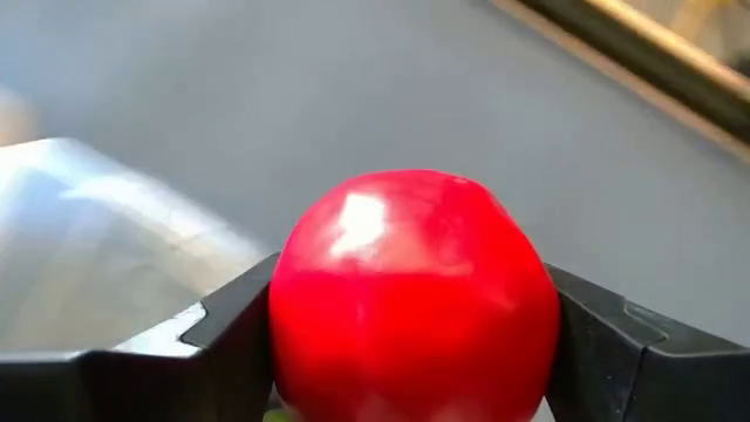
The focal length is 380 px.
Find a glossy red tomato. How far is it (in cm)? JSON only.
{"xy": [415, 317], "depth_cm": 6.1}
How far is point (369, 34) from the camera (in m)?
0.276
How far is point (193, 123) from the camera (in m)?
0.268
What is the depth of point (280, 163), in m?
0.269
